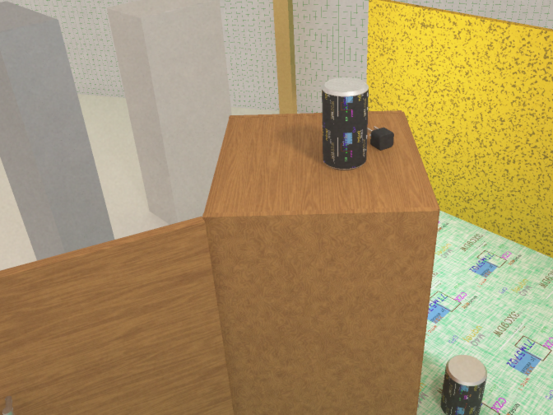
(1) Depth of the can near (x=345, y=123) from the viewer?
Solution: 0.80 m
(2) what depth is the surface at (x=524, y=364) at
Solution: 1.17 m
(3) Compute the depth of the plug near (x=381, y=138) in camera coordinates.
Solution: 0.88 m
